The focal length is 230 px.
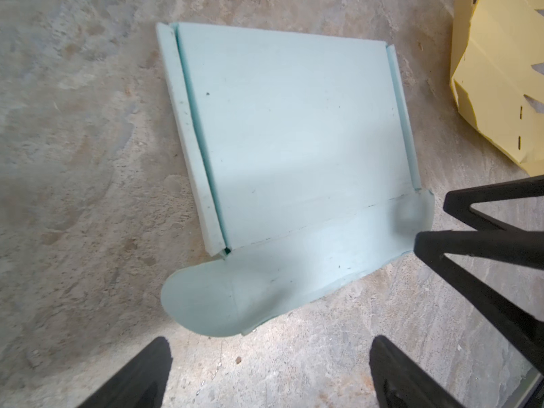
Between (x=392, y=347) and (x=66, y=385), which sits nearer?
(x=392, y=347)

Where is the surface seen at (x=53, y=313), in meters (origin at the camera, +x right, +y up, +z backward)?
(-0.109, -0.051, -0.109)

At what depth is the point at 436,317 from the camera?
230 mm

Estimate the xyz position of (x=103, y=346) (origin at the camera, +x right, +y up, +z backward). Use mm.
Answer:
(-89, -71, -116)

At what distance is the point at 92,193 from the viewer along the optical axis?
12.1 cm

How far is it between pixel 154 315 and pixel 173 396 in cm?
4.6

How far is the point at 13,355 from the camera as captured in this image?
102 mm

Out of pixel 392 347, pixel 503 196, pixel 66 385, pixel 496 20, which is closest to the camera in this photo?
pixel 392 347

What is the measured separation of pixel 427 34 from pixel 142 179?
320mm

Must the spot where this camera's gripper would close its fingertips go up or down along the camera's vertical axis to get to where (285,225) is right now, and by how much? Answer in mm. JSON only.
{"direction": "up", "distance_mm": 45}

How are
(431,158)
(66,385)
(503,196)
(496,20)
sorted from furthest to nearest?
(496,20) > (431,158) > (503,196) > (66,385)

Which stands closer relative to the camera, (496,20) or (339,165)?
(339,165)

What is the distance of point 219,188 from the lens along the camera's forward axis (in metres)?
0.109

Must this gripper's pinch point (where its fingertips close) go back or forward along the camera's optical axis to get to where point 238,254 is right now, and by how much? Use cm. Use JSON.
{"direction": "forward", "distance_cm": 1.8}

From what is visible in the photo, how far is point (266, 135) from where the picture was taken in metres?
0.122

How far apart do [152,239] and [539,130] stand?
0.533m

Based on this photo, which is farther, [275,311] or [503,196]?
[503,196]

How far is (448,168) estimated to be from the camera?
0.258 metres

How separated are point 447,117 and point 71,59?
33.8 cm

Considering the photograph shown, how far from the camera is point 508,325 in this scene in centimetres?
10.8

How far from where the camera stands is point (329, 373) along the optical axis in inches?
6.74

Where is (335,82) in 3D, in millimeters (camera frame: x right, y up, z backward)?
(39, 70, -146)

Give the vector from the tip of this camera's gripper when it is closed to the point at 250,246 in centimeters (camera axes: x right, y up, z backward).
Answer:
(-0.9, 3.6, -2.1)

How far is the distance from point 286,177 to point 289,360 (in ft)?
0.403

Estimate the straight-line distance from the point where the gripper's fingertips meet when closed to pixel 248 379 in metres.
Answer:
0.077

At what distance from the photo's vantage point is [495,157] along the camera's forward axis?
30.4 centimetres

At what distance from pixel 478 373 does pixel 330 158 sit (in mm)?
311
